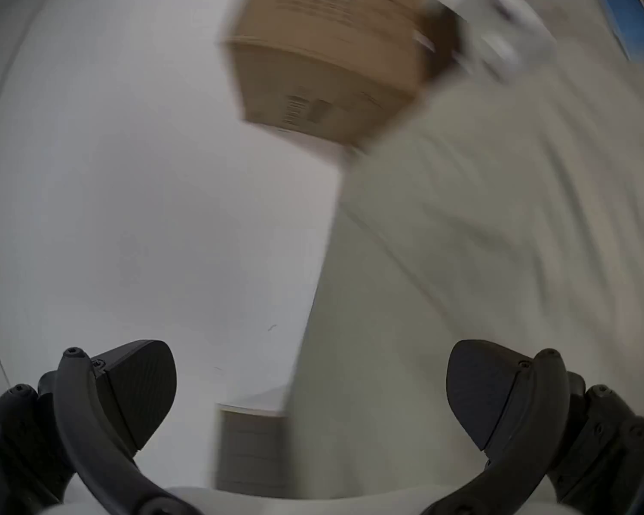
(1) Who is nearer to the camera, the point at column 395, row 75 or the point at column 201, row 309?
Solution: the point at column 395, row 75
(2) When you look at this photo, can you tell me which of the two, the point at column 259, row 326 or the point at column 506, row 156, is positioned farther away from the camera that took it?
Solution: the point at column 259, row 326
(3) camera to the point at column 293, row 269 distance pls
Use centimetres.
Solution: around 112.3 cm
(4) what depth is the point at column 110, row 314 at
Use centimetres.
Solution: around 97.9 cm
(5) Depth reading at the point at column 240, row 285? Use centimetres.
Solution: around 108.7 cm
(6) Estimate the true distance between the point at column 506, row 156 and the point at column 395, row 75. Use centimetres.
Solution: around 31.6 cm
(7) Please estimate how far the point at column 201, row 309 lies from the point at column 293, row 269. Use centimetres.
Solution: around 49.5 cm
